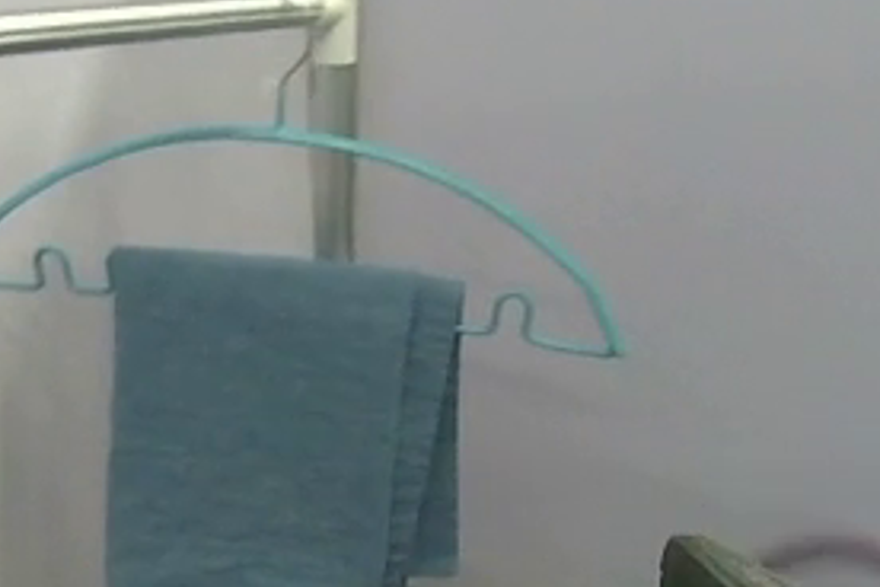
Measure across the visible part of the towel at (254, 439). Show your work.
Physical span ≈ 21.5 cm
Endpoints: (114, 438), (458, 442)
Span in pixels = √((458 - 114)² + (442 - 438)²) = 344 px
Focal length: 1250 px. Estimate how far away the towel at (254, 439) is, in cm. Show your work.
Depth = focal length · physical span / span in pixels = 1250 · 21.5 / 344 = 78.1 cm
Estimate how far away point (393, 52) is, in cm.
103.3
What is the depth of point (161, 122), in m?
0.912
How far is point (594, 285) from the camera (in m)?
0.890
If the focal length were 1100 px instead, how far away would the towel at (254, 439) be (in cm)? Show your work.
Depth = focal length · physical span / span in pixels = 1100 · 21.5 / 344 = 68.8 cm
